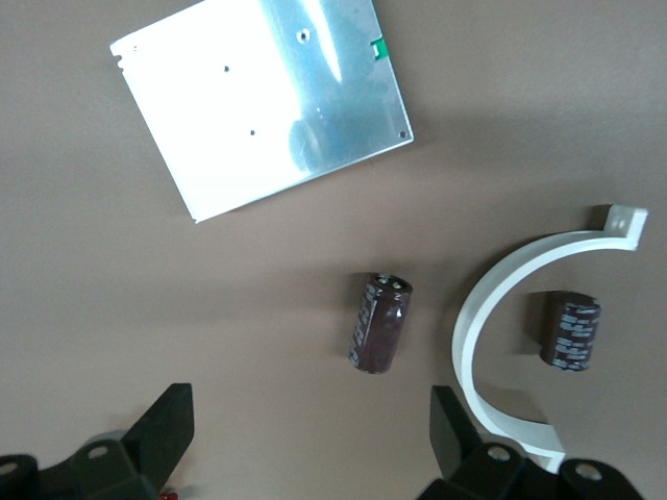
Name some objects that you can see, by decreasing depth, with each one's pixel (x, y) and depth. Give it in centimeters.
1. brown cylindrical capacitor: [568, 341]; 25.9 cm
2. brown cylindrical capacitor: [386, 297]; 25.3 cm
3. white curved plastic part: [622, 229]; 24.3 cm
4. silver metal plate: [243, 102]; 20.8 cm

